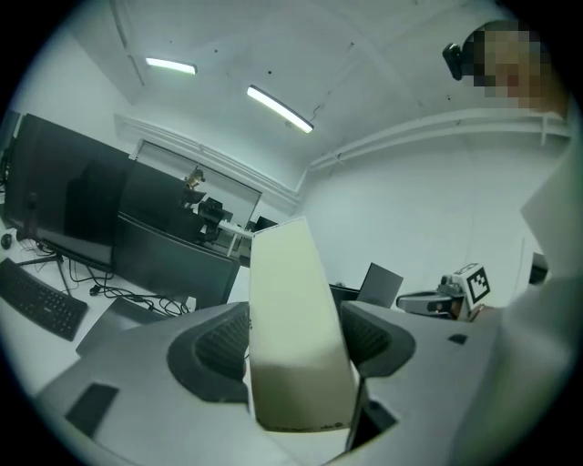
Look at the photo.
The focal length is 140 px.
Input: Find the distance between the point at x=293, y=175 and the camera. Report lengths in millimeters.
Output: 3542 mm
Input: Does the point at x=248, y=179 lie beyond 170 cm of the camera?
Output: yep
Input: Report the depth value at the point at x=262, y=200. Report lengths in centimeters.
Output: 356.2 cm
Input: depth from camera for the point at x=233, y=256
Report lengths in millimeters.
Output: 3551 mm
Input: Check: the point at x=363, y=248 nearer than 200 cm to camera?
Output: yep
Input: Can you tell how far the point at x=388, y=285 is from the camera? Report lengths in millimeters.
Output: 808 mm
